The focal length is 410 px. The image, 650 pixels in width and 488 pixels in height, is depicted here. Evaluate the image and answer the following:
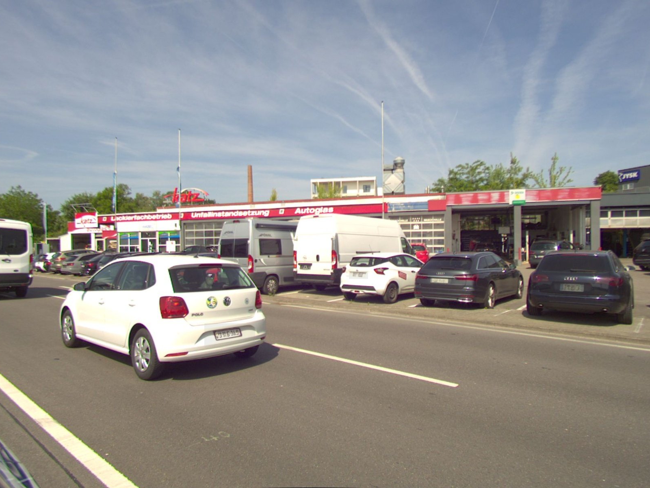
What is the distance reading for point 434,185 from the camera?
4907 centimetres

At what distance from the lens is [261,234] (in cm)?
1428

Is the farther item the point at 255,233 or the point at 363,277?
the point at 255,233

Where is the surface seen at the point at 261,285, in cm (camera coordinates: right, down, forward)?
(-72, 46, 458)

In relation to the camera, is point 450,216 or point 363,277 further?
point 450,216

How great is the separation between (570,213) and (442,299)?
28387mm

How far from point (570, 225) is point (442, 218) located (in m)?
11.3

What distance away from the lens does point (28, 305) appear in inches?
461

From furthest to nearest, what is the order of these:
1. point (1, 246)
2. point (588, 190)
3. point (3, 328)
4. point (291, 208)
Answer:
point (291, 208)
point (588, 190)
point (1, 246)
point (3, 328)

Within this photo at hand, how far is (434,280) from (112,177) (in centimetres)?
3958

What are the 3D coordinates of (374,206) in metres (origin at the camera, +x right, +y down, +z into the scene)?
(3.82, -2.79, 31.50)

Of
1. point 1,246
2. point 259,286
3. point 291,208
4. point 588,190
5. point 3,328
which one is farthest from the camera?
point 291,208

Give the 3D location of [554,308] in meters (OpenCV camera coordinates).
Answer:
(4.66, 1.27, 8.39)

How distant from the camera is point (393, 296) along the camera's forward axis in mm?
11983

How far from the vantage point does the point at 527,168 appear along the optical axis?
44.6 meters

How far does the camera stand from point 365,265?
12.7 metres

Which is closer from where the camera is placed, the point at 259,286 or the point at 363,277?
the point at 259,286

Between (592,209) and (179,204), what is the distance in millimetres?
32611

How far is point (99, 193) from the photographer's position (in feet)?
215

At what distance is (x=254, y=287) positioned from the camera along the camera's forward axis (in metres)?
4.57

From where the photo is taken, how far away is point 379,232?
1557cm

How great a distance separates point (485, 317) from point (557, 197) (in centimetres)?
2261

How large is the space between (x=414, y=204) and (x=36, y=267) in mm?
24350
